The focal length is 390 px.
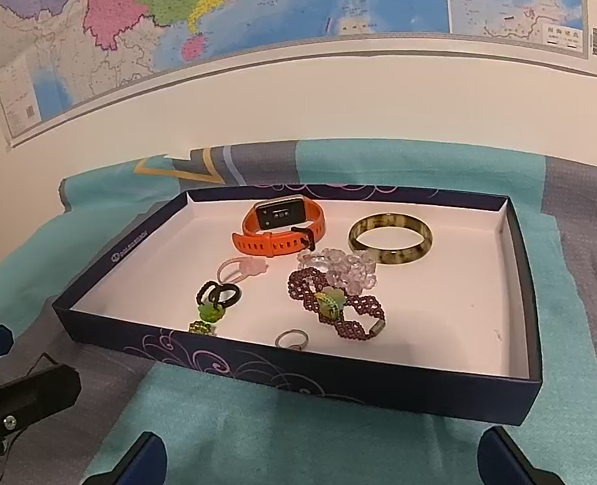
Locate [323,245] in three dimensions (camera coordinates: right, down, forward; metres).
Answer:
(0.019, 0.002, 0.293)

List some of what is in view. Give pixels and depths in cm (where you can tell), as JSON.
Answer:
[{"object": "shallow navy cardboard box lid", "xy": [293, 380], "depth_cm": 17.2}, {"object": "orange strap watch", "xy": [279, 233]}]

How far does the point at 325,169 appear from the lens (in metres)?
0.404

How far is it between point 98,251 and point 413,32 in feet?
1.256

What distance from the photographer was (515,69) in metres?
0.298

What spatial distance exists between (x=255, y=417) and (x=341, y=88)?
0.328 meters

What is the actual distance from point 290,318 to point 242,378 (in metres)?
0.052

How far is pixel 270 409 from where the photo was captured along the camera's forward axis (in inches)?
6.75

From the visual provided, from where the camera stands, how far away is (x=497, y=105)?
32.2cm

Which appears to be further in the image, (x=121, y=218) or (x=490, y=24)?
(x=121, y=218)

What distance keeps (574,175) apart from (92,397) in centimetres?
43.7

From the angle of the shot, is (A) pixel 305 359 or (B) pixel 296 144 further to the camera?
(B) pixel 296 144

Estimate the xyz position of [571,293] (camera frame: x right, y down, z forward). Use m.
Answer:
(0.179, 0.024, 0.205)

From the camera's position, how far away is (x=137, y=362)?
8.47 inches

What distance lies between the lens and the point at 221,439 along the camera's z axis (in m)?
0.160

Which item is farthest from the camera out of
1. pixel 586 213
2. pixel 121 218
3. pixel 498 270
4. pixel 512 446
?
pixel 121 218

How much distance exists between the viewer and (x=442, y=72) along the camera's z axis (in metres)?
0.330

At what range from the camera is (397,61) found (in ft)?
1.121
